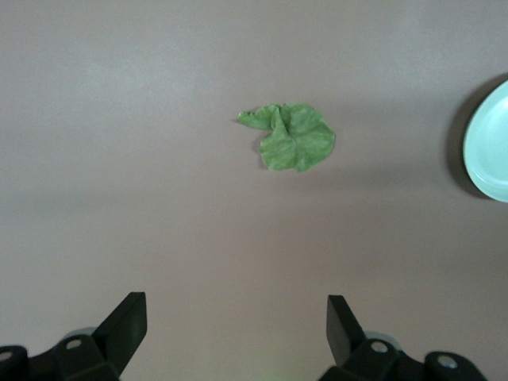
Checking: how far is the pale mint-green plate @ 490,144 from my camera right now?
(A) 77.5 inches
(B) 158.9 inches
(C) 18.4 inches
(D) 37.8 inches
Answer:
C
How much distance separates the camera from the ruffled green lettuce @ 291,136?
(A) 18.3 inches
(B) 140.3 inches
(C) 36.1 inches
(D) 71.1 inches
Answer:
A
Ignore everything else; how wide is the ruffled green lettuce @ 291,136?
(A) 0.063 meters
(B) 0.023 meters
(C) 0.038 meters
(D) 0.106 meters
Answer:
D
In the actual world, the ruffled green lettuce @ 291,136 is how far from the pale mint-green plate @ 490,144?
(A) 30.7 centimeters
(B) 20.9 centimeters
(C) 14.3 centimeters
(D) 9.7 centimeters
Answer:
A
